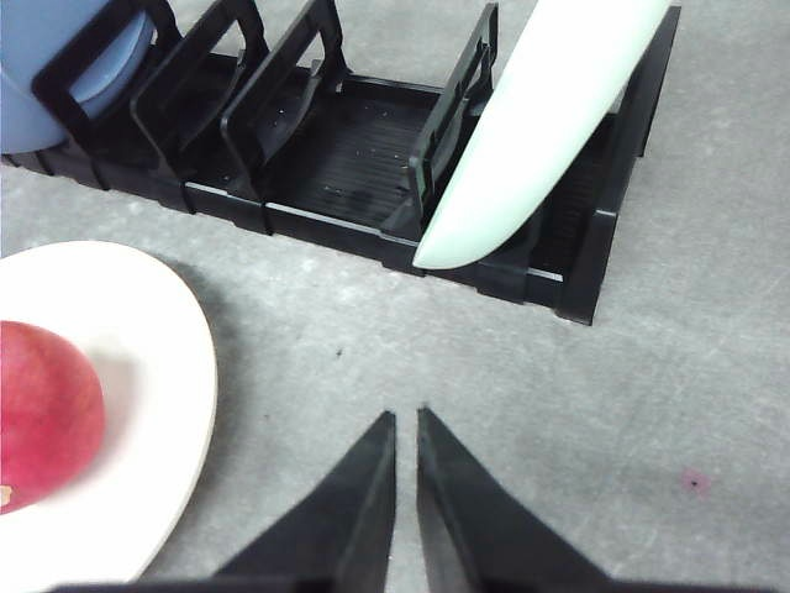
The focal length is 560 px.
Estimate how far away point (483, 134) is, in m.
0.146
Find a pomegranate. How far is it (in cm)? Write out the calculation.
Pixel: (51, 389)
Edges: (52, 332), (52, 491)
Size in pixels = 491 - 332 = 159 px
Actual size ~ 6.5 cm
Distance from the camera = focal length * actual size / size in pixels = 560 * 6.5 / 159 = 22.9 cm
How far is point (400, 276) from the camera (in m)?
0.285
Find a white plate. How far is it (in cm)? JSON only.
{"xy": [103, 295], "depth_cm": 30.5}
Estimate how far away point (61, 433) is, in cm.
22.2
